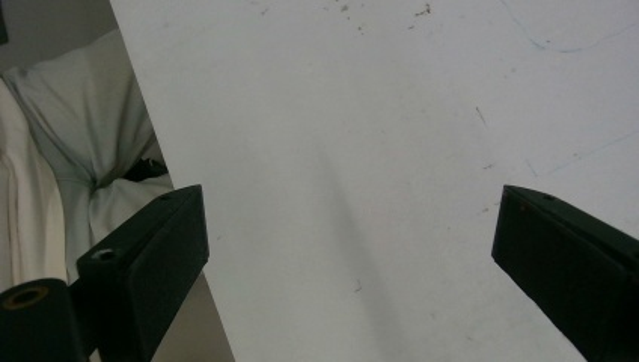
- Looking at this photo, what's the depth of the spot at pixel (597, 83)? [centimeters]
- 24.5 cm
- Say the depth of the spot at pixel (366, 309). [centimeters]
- 23.0 cm
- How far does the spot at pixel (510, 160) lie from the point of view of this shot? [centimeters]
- 24.0 cm
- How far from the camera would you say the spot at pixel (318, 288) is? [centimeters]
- 23.5 cm
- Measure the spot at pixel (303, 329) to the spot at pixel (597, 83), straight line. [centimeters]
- 28.4 cm
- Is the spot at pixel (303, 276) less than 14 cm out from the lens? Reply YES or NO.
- NO
